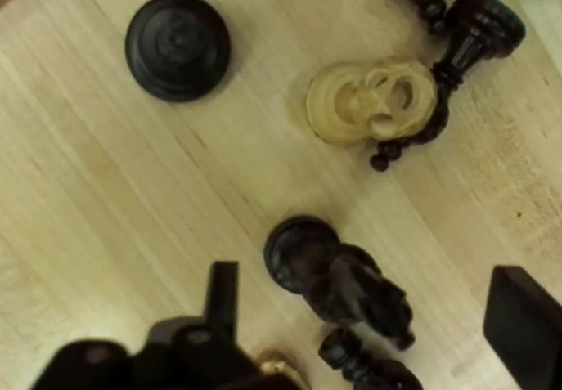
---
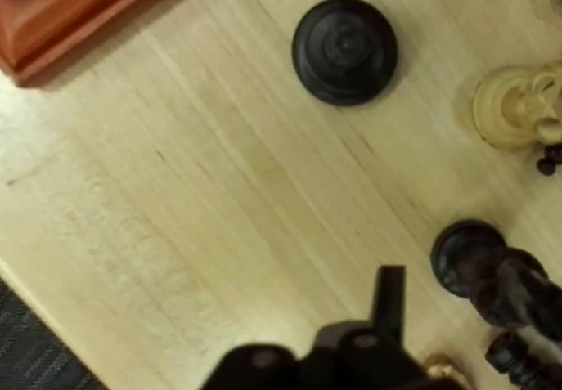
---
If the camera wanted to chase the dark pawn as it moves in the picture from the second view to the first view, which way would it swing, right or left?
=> left
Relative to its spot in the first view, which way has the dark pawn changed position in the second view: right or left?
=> right
